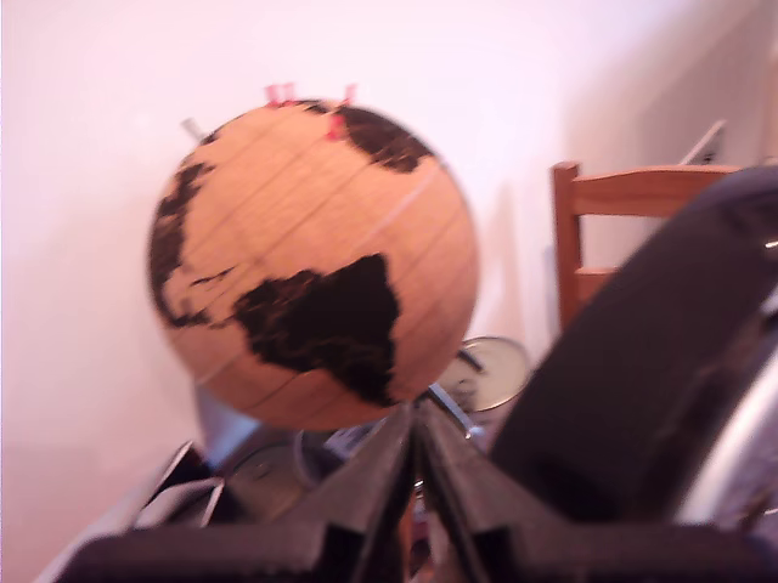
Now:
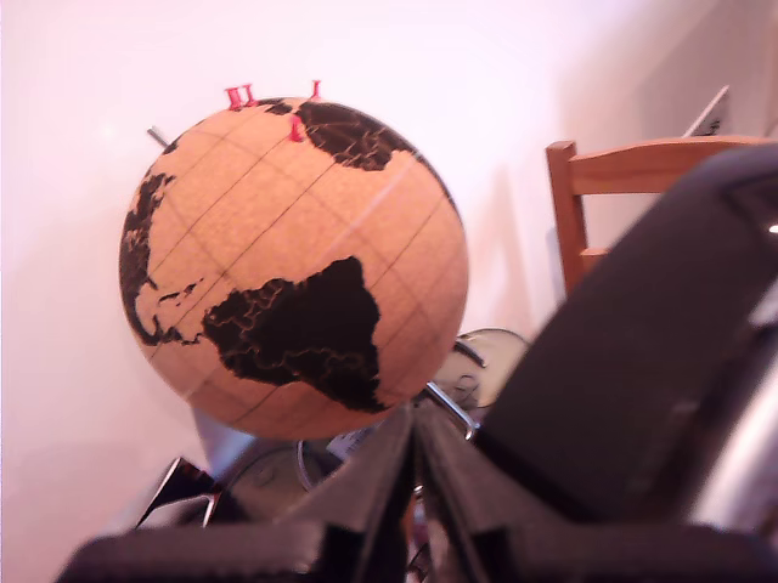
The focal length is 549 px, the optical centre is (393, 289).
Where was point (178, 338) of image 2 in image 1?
[205, 322]
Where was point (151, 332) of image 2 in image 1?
[177, 315]
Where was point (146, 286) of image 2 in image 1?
[177, 270]
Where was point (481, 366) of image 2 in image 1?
[480, 372]
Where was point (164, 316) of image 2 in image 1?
[193, 300]
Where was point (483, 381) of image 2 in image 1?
[480, 387]
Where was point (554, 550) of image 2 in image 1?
on the gripper
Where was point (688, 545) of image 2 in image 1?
on the gripper
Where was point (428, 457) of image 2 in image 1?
on the gripper
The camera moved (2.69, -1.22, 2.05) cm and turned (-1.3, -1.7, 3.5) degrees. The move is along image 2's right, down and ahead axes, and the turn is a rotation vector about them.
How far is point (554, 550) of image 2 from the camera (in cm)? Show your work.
Same point in image 1: it moves with the camera, so can't triangulate
Depth by eye ≈ 5.4 cm
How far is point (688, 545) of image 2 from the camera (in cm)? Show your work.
Same point in image 1: it moves with the camera, so can't triangulate
Depth by eye ≈ 5.4 cm
